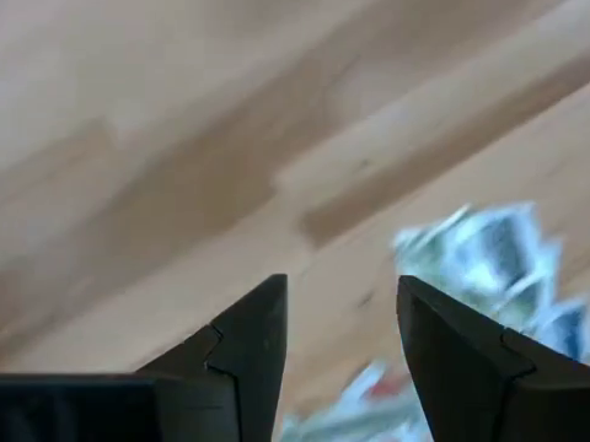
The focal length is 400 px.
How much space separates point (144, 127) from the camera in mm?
172

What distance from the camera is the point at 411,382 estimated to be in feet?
0.712

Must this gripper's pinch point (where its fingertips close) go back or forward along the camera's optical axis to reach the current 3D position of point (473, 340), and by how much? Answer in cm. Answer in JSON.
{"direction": "back", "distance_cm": 4.3}

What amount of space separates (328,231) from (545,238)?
130 millimetres

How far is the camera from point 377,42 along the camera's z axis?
0.185 metres

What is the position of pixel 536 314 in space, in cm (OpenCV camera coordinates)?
(14.1, 5.5, 22.6)

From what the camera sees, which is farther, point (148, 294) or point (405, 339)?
point (148, 294)

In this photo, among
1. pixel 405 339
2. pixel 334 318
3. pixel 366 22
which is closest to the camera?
pixel 405 339

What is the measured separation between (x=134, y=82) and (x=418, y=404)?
0.217 m

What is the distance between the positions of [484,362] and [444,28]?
0.179 meters

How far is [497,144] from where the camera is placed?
0.207 m

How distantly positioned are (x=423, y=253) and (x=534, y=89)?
10.5 centimetres

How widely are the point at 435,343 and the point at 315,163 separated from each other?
0.125 m

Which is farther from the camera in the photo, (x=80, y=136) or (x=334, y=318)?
(x=334, y=318)

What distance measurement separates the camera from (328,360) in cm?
20.9

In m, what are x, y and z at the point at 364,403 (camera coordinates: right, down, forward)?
(0.038, 0.100, 0.215)

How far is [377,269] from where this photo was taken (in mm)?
205

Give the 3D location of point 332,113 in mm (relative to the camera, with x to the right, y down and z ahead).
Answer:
(18, -50, 187)

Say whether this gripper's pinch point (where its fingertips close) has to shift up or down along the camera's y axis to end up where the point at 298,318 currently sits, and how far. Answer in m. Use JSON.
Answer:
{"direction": "down", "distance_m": 0.029}

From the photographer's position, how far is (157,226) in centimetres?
18.0

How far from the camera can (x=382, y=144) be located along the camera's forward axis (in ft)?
0.638

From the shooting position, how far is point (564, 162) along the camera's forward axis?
0.218m

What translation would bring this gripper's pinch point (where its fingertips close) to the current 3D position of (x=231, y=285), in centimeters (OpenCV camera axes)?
(-4.3, 1.1, 8.2)

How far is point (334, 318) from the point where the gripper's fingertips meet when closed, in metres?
0.101

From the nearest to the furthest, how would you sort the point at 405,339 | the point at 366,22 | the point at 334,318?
the point at 405,339 → the point at 366,22 → the point at 334,318

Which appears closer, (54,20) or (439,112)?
(54,20)

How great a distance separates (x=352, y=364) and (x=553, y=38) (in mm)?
202
